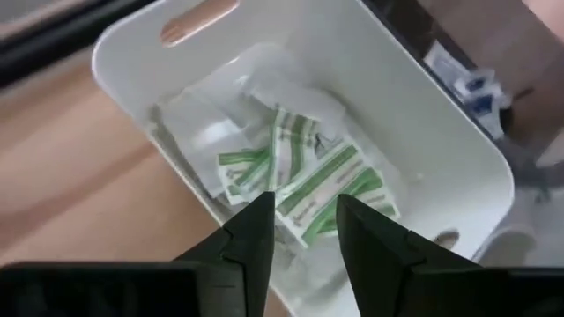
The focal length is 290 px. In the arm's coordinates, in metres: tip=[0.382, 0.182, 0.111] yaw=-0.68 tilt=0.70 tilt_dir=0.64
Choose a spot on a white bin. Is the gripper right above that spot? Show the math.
White bin: at (441, 132)
Spot straight below the gripper: (283, 226)
Error right in the picture: about 0.091 m
Error up in the picture: about 0.053 m
Picture right, in the arm's axes = (cos(yaw), sin(yaw)) = (cos(-0.68), sin(-0.68)) = (0.778, -0.629)
Picture up, in the arm's axes = (-sin(yaw), cos(yaw)) = (0.629, 0.778)
Move = error right * picture right + error up * picture up = 0.091 * (0.778, -0.629) + 0.053 * (0.629, 0.778) = (0.104, -0.016) m
Target = tip + move = (0.382, 0.182) + (0.104, -0.016) = (0.486, 0.166) m
Distance to move = sqrt(0.104^2 + (-0.016)^2) = 0.105 m
Lined up (within 0.02 m)? 0.105 >= 0.02, so no
